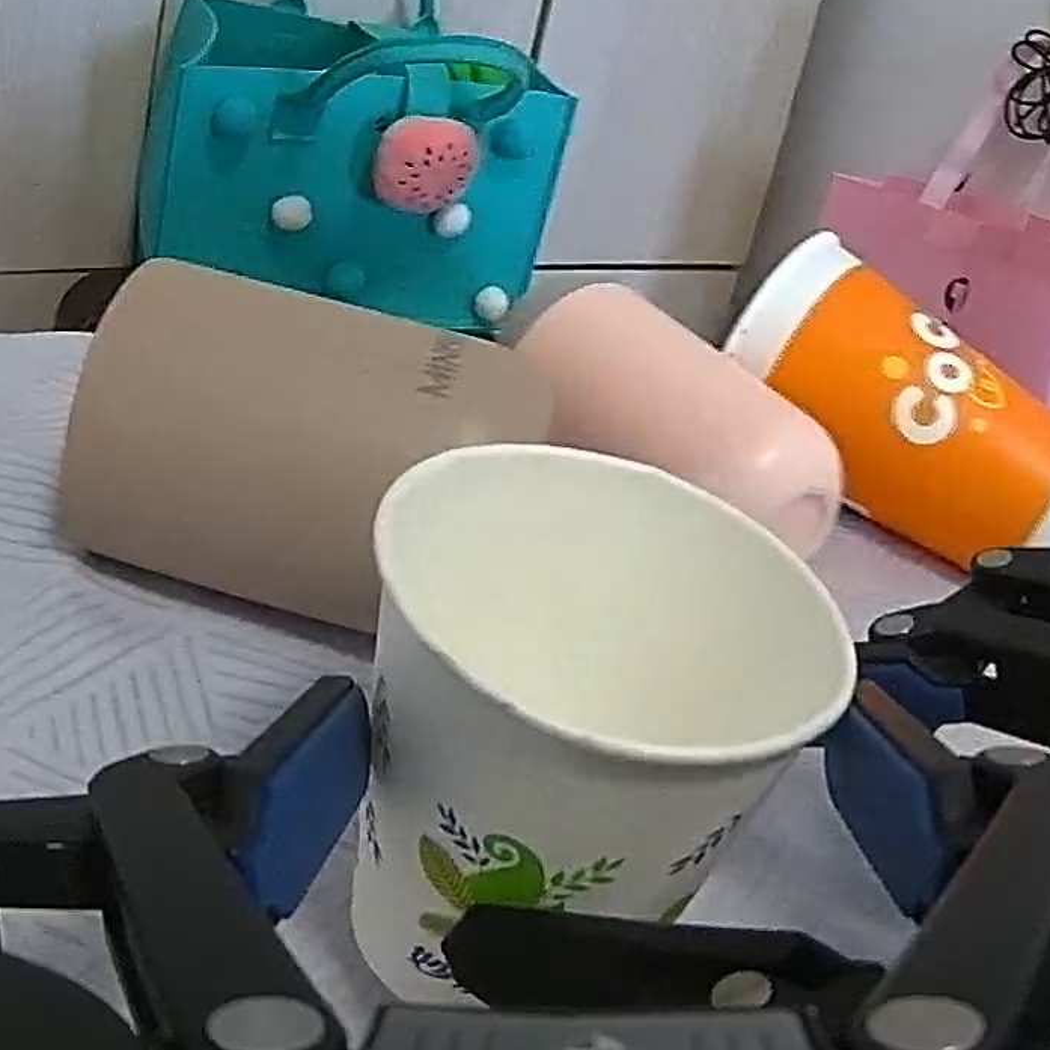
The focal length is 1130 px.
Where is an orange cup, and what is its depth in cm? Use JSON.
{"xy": [954, 457], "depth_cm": 36.4}
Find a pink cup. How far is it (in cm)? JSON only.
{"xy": [645, 389], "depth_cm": 32.8}
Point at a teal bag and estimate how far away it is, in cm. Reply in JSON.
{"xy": [276, 172], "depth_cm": 72.2}
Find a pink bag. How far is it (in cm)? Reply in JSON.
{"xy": [979, 240], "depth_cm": 95.8}
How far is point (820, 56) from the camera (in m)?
1.225
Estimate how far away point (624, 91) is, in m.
1.092
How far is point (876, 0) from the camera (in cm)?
114.7
